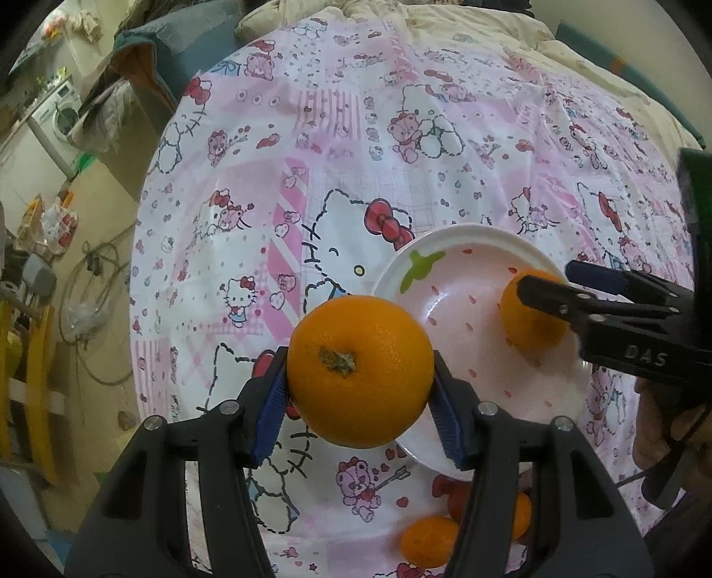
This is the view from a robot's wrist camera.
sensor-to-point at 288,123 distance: 268 millimeters
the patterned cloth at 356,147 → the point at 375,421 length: 268 millimeters
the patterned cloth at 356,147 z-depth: 268 millimeters
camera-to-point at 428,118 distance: 265 millimeters
